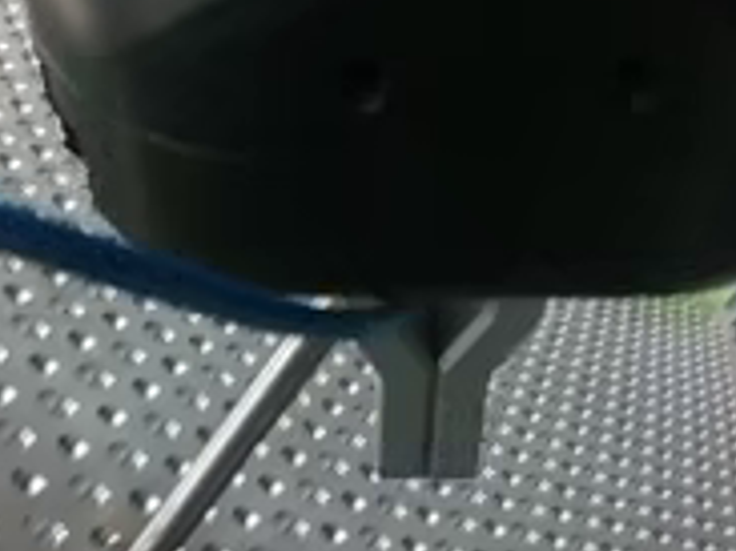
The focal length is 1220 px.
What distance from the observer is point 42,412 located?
0.887 feet

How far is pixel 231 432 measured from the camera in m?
0.220

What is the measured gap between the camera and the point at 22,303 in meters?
0.305

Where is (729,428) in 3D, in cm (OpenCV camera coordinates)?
(17.7, 7.5, 59.8)

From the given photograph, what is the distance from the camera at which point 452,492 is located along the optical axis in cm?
35.8

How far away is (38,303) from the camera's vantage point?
30.9 centimetres

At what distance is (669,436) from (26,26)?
31.1cm

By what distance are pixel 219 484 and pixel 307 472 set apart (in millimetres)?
97

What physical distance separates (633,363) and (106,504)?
380 mm

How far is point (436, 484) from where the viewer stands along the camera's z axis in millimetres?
359

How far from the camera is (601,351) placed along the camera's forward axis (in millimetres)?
573

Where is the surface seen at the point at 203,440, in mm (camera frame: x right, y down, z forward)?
(-42, 42, 308)

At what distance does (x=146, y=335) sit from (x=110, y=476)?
0.225ft

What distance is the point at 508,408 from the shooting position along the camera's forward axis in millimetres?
444

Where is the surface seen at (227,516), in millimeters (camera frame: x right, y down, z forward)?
(-33, 56, 279)

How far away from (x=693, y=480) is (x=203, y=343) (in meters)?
0.247

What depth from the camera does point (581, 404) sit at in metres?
0.496
